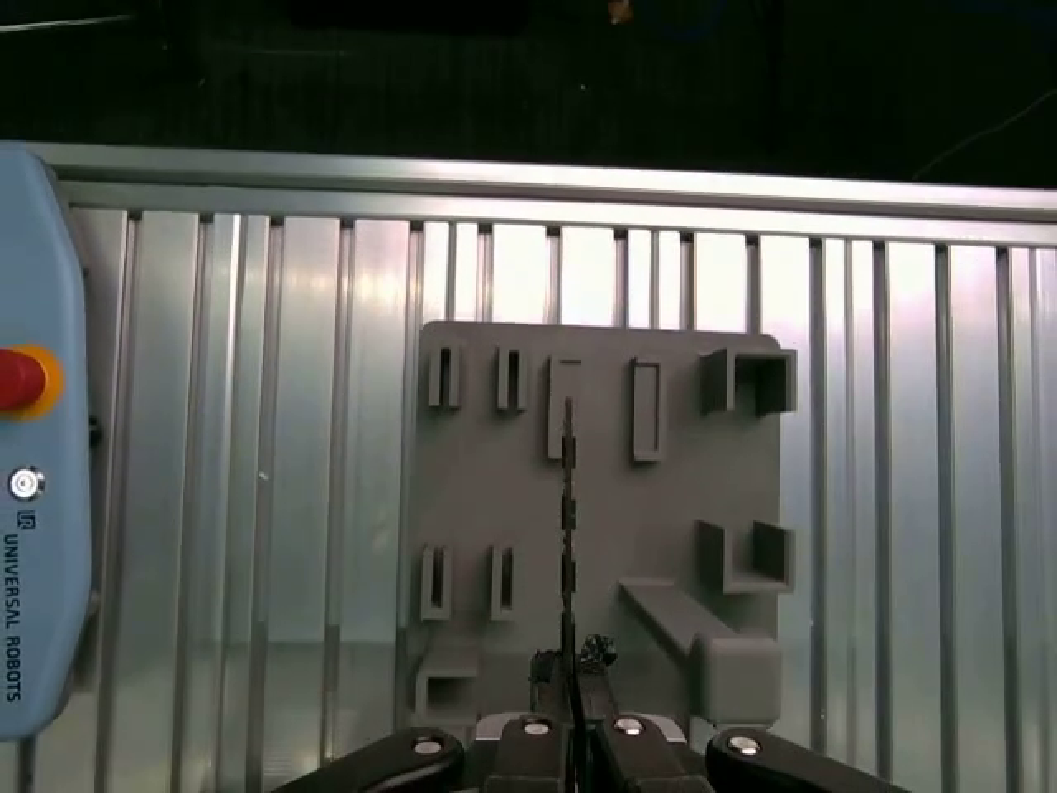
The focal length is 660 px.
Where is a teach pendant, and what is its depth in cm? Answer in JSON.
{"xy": [32, 248], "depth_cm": 32.0}
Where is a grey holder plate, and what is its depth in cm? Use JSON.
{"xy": [496, 479], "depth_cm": 36.5}
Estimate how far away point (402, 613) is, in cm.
36.3
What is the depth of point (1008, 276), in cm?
40.0
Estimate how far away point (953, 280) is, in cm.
39.3
